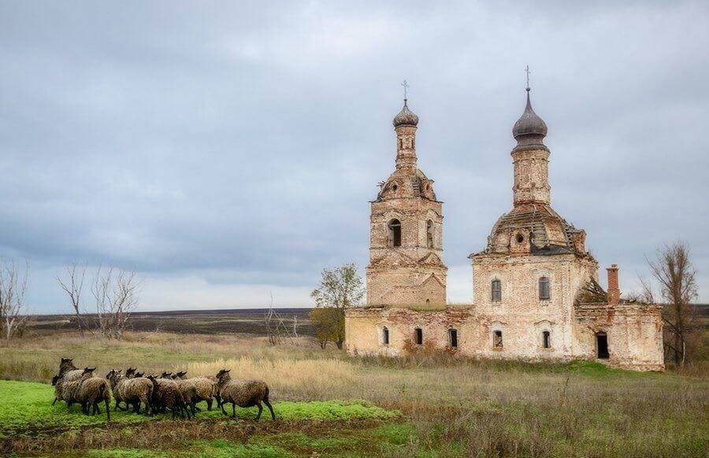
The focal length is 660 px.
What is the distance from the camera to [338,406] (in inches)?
588

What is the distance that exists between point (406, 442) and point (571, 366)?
21.5 meters

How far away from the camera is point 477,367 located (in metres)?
30.8

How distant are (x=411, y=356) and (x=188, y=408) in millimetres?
21388

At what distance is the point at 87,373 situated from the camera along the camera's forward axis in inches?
583

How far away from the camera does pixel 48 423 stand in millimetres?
12680

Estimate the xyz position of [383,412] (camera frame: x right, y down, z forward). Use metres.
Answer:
(0.65, 4.13, 14.84)

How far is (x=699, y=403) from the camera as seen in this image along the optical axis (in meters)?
17.2

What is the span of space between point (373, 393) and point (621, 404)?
655 cm

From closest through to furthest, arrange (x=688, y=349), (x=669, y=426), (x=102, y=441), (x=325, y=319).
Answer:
(x=102, y=441)
(x=669, y=426)
(x=688, y=349)
(x=325, y=319)

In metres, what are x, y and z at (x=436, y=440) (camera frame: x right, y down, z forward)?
(1.55, 3.99, 12.46)

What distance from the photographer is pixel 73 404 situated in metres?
14.5

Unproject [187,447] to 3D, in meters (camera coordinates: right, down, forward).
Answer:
(-2.83, 3.71, 11.20)

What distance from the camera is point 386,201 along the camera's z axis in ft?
135

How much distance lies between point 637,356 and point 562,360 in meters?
3.41

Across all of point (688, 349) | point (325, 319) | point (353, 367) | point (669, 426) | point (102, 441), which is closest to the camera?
point (102, 441)

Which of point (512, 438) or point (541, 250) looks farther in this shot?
point (541, 250)

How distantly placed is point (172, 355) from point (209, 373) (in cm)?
1275

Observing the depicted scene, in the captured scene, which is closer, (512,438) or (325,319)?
(512,438)

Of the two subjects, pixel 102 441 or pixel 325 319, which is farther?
pixel 325 319

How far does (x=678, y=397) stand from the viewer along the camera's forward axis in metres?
18.4

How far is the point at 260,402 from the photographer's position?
1353 centimetres

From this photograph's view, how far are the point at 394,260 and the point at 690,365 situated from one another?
54.9 ft
